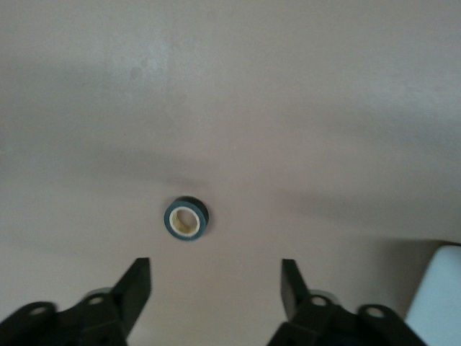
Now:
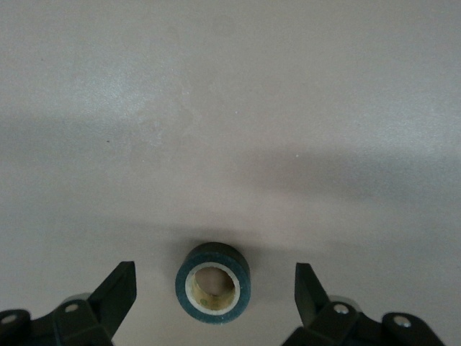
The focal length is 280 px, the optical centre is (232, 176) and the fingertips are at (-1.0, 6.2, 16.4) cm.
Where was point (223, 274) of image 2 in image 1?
[192, 214]
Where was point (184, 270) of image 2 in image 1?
[168, 210]
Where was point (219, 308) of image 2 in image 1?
[188, 232]
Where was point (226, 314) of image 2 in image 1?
[192, 236]
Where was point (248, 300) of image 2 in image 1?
[204, 228]
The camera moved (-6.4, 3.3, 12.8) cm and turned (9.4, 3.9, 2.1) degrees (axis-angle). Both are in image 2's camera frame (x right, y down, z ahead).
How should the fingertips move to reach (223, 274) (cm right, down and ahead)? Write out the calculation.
Same point in image 1: (192, 214)
Lens distortion: small
Without the rotation = (192, 214) rotated by (-9.4, -3.9, -2.1) degrees = (173, 265)
Parallax in x = 173 - 223 = -50 px
Pixels from centre = 173 - 232 = -59 px
Depth = (focal length × move right - pixels from centre × move ahead) / parallax = (280 × (-6.4) - (-59) × 12.8) / (-50) = (-1792 - (-755.2)) / (-50) = -1036.8 / (-50) = 20.7 cm
Right of the camera = (x - centre x) × depth / focal length = (223 - 232) × 20.7 / 280 = -0.7 cm
Down from the camera = (y - centre y) × depth / focal length = (274 - 176) × 20.7 / 280 = 7.2 cm
From the fingertips = (right, down, depth) - fingertips = (-0.7, 7.2, 20.7) - (-1.0, 6.2, 16.4) = (0.3, 1.0, 4.3) cm
Between the fingers? no
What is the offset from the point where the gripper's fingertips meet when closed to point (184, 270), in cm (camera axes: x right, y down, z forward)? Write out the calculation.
Same point in image 1: (168, 210)
Lens distortion: small
Without the rotation = (168, 210) rotated by (-9.4, -3.9, -2.1) degrees = (147, 262)
Parallax in x = 147 - 184 = -37 px
Pixels from centre = 147 - 232 = -85 px
Depth = (focal length × move right - pixels from centre × move ahead) / parallax = (280 × (-6.4) - (-85) × 12.8) / (-37) = (-1792 - (-1088)) / (-37) = -704 / (-37) = 19.0 cm
Right of the camera = (x - centre x) × depth / focal length = (184 - 232) × 19.0 / 280 = -3.3 cm
Down from the camera = (y - centre y) × depth / focal length = (270 - 176) × 19.0 / 280 = 6.4 cm
From the fingertips = (right, down, depth) - fingertips = (-3.3, 6.4, 19.0) - (-1.0, 6.2, 16.4) = (-2.3, 0.2, 2.6) cm
Between the fingers? no
